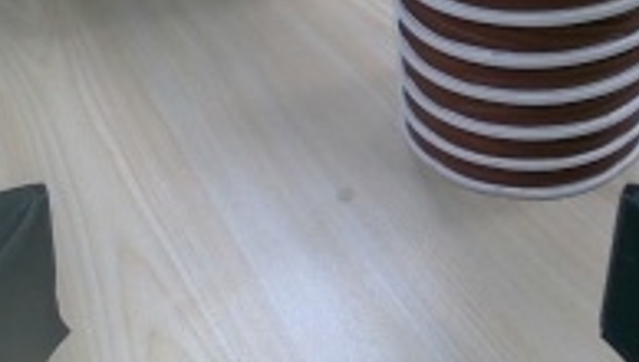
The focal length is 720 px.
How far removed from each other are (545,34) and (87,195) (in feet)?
0.58

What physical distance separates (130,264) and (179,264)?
1.8 centimetres

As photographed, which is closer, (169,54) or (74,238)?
(74,238)

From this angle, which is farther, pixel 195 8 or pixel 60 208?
pixel 195 8

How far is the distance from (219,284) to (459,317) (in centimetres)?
7.8

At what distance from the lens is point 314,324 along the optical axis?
0.730ft

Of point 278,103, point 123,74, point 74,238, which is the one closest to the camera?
point 74,238

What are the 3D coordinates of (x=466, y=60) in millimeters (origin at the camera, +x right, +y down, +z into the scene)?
(42, -35, 213)

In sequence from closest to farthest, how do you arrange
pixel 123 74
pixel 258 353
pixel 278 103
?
1. pixel 258 353
2. pixel 278 103
3. pixel 123 74

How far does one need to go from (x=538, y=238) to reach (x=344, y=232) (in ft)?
0.20

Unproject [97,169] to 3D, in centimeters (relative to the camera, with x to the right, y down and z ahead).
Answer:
(-9.1, -0.5, 28.6)

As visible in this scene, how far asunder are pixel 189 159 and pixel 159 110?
38mm

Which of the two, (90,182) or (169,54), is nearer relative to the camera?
(90,182)

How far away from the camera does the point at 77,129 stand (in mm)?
306

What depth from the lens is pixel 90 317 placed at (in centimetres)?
23.4

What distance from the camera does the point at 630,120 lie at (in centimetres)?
23.2

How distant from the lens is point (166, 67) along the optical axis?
12.96 inches

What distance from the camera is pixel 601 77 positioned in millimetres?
212

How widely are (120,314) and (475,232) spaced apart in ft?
0.40

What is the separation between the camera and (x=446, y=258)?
233 mm

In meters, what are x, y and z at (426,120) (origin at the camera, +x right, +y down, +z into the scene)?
(0.036, -0.021, 0.246)

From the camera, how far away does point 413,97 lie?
0.25 metres

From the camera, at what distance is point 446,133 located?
0.24 metres
